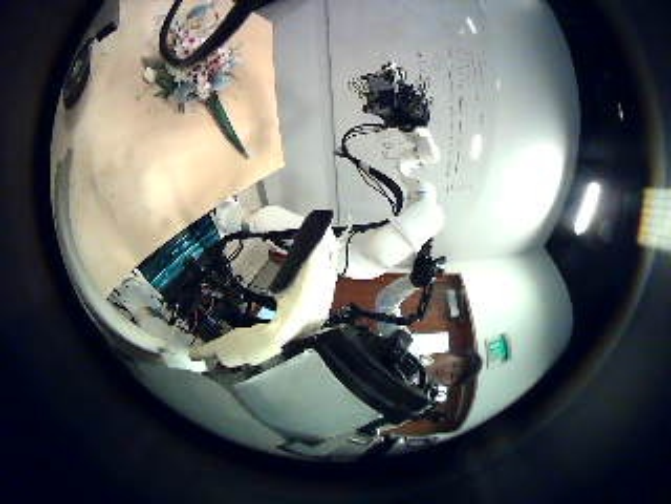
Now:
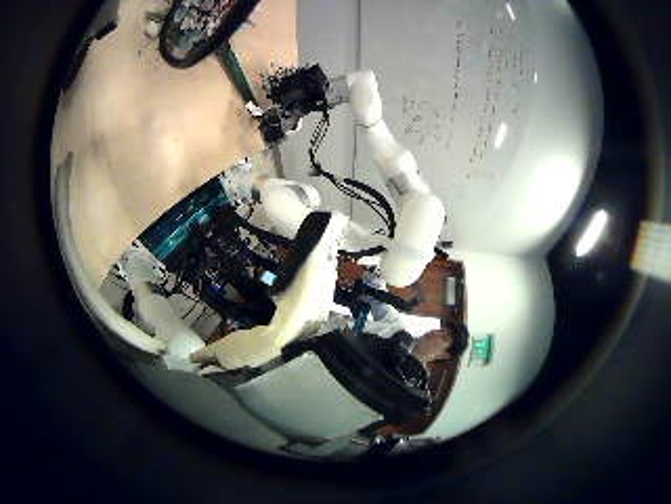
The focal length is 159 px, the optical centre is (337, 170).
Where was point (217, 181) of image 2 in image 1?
[209, 218]
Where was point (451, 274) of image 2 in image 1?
[451, 287]
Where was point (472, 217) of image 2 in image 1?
[460, 229]
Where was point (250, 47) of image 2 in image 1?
[235, 96]
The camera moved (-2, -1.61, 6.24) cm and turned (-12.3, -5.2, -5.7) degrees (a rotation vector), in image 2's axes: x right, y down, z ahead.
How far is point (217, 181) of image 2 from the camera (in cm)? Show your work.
Same point in image 1: (209, 218)
Lens distortion: too large to triangulate
Depth by eye ≈ 43.6 cm
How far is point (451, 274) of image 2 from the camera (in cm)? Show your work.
Same point in image 1: (451, 287)
Lens distortion: too large to triangulate
Depth by eye ≈ 112.7 cm
